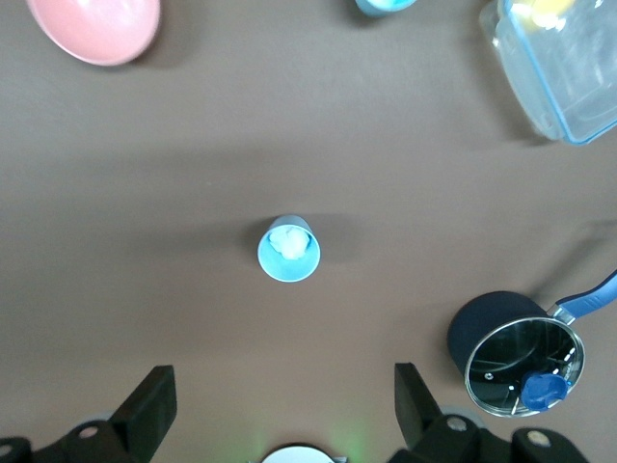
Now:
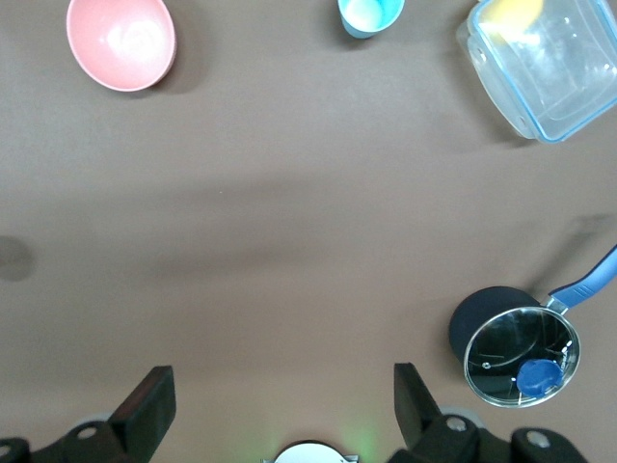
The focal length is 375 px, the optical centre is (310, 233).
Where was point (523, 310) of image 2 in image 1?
[530, 320]
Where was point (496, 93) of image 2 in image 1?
[520, 86]
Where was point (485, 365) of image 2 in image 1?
[488, 375]
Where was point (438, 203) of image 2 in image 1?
[446, 202]
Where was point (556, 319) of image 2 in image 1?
[562, 329]
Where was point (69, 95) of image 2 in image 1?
[32, 65]
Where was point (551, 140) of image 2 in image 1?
[576, 142]
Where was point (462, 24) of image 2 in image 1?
[487, 6]
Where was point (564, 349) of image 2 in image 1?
[567, 357]
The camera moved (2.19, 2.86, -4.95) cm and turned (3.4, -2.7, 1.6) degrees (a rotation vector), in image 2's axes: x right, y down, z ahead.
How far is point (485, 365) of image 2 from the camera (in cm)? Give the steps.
Same point in image 1: (488, 375)
Lens distortion: small
Corrected for the turn = (488, 375) rotated by (-3.4, 2.7, -1.6) degrees = (519, 399)
Parallax in x = 519 - 485 = 34 px
Pixels from centre = 519 - 310 = 209 px
Depth = (focal length * move right - pixels from centre * move ahead) / parallax = (375 * 2.19 - 209 * (-4.95)) / 34 = (821.25 - (-1034.55)) / 34 = 1855.8 / 34 = 54.6 cm
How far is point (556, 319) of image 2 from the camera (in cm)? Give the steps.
Same point in image 1: (562, 329)
Lens distortion: small
Corrected for the turn = (562, 329) rotated by (-3.4, 2.7, -1.6) degrees = (596, 349)
Parallax in x = 596 - 556 = 40 px
Pixels from centre = 596 - 310 = 286 px
Depth = (focal length * move right - pixels from centre * move ahead) / parallax = (375 * 2.19 - 286 * (-4.95)) / 40 = (821.25 - (-1415.7)) / 40 = 2236.95 / 40 = 55.9 cm
